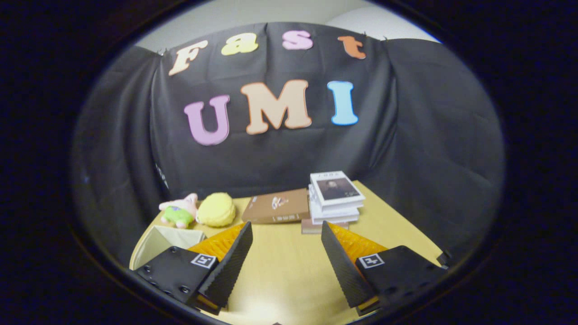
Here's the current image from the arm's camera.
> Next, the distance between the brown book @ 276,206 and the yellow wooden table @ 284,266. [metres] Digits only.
0.274
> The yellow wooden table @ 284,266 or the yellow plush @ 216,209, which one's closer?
yellow wooden table
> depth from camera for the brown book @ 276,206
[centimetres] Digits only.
55.6
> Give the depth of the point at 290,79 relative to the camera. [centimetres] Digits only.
63.3
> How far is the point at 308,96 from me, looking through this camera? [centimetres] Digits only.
68.7
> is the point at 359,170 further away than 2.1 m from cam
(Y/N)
N
